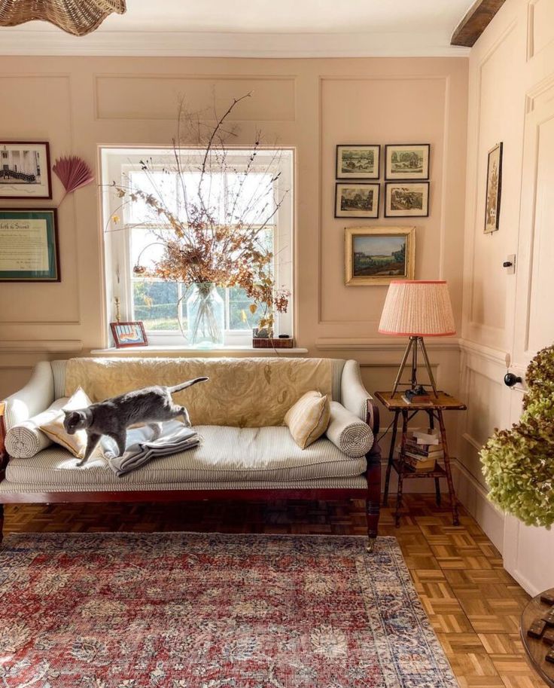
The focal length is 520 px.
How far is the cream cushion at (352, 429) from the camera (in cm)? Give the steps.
Endpoints: (330, 413), (372, 445)
True size ≈ 26.6 cm
Size in the image = √((372 − 330)² + (445 − 413)²) = 53 px
Depth = focal length × true size ÷ size in the image = 520 × 26.6 ÷ 53 = 261.0 cm
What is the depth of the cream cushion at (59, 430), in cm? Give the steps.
Endpoints: (47, 437), (89, 399)
True size ≈ 29.3 cm
Size in the image = √((89 − 47)² + (437 − 399)²) = 57 px
Depth = focal length × true size ÷ size in the image = 520 × 29.3 ÷ 57 = 267.3 cm
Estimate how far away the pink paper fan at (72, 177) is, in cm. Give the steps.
Endpoints: (62, 156), (78, 189)
True size ≈ 23.1 cm
Size in the image = √((78 − 62)² + (189 − 156)²) = 37 px
Depth = focal length × true size ÷ size in the image = 520 × 23.1 ÷ 37 = 324.6 cm
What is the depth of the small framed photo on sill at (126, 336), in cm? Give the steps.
Endpoints: (112, 334), (146, 334)
True size ≈ 23.3 cm
Size in the image = 146 − 112 = 34 px
Depth = focal length × true size ÷ size in the image = 520 × 23.3 ÷ 34 = 356.4 cm
